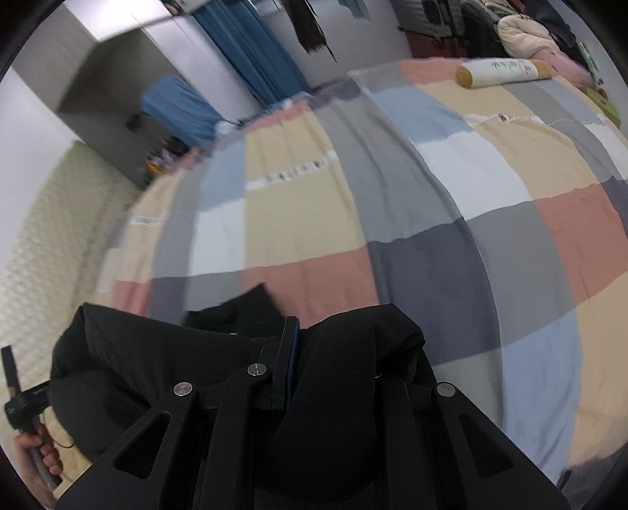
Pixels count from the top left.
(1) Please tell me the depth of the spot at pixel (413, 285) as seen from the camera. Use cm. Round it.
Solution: 29 cm from the camera.
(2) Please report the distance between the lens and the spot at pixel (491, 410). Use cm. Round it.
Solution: Looks like 17 cm.
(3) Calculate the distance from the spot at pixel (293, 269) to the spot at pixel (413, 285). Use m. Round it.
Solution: ~0.19 m
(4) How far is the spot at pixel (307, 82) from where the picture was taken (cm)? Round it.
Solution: 161 cm from the camera.
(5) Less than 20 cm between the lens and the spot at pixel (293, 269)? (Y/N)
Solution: N.
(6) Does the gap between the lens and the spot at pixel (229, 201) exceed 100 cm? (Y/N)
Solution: N.
